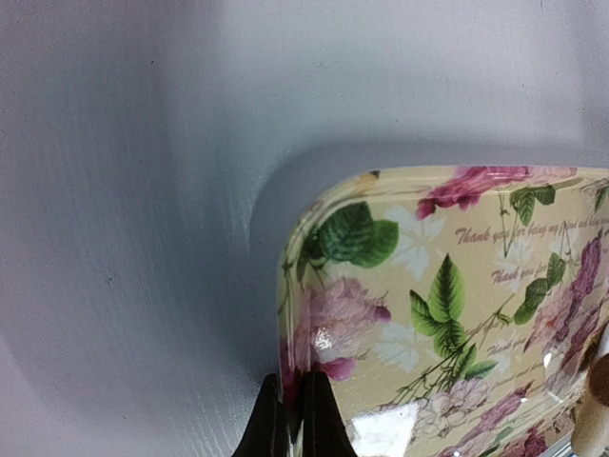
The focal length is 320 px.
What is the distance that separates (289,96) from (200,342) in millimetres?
73

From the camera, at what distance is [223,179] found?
79 mm

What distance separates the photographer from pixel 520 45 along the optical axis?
0.085 meters

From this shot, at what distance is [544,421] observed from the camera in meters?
0.158

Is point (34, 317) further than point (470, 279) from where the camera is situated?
No

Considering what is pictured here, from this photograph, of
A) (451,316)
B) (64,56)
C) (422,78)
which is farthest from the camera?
(451,316)

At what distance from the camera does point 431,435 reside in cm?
12.1

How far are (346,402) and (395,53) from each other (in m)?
0.114

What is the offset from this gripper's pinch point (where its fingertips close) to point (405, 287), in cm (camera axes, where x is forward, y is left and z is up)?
(0.1, -3.3, 3.2)

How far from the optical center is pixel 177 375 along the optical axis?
0.091 m

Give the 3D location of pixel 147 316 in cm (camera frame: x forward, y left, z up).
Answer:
(8.4, 4.3, -2.7)

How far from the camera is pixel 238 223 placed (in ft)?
0.271

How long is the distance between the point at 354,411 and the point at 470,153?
9.9 centimetres

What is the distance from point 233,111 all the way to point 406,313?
0.259 feet

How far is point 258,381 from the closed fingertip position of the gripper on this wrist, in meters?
0.013

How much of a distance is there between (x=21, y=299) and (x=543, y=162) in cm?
19.1

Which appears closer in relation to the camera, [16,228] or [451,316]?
[16,228]

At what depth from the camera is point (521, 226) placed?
101 millimetres

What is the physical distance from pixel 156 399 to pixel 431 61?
0.455 feet

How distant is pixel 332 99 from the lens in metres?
0.079

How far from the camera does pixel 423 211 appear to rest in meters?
0.091

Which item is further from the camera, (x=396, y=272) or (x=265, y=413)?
(x=396, y=272)

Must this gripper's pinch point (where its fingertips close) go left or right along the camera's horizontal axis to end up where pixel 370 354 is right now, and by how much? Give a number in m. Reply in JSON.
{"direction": "right", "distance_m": 0.024}

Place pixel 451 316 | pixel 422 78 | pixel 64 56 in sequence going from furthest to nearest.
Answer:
pixel 451 316 > pixel 422 78 > pixel 64 56

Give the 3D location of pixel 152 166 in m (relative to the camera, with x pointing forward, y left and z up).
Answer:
(0.074, 0.036, 0.014)

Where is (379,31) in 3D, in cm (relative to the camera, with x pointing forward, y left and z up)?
(7.6, -2.3, 5.2)

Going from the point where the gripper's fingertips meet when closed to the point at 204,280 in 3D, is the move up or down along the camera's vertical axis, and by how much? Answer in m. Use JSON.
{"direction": "up", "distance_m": 0.036}
